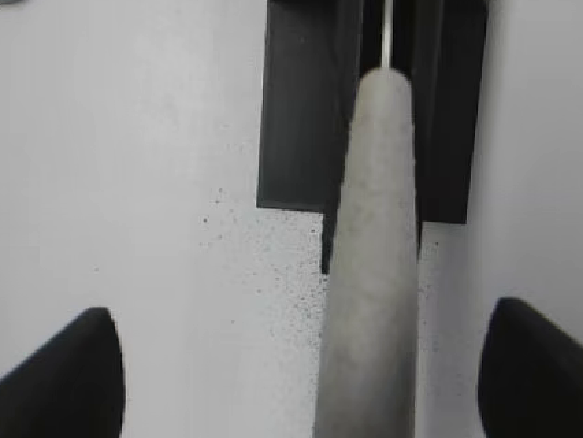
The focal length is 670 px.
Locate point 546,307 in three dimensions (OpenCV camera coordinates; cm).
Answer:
(9.8, 3.4, 25.5)

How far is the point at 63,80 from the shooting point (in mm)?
261

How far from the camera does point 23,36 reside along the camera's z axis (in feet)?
0.853

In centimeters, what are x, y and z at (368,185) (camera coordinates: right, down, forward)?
(1.3, -0.6, 11.4)

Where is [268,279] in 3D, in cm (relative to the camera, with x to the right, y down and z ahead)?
(-0.9, 2.4, 26.5)

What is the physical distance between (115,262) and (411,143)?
7.07 inches

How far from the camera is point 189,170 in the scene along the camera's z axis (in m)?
0.262

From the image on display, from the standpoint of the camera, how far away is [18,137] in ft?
0.874

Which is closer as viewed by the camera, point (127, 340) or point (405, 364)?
point (405, 364)

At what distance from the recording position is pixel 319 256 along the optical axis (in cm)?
26.2

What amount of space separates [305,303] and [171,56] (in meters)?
0.108

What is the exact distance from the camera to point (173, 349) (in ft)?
0.894

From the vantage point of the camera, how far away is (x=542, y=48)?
0.241 metres

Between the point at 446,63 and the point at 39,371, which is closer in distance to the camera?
the point at 39,371

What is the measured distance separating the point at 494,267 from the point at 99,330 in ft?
0.597

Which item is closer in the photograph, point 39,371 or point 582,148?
point 39,371

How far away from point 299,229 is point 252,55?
0.224 ft

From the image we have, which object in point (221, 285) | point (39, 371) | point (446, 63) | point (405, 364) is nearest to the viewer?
point (39, 371)

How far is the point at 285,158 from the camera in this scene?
253 mm

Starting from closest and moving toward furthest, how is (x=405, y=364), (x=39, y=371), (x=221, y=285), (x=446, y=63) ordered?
(x=39, y=371) < (x=405, y=364) < (x=446, y=63) < (x=221, y=285)

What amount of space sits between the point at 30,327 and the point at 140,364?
0.047 meters

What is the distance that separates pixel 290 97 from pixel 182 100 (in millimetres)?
42

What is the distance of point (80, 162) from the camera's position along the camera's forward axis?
0.871ft
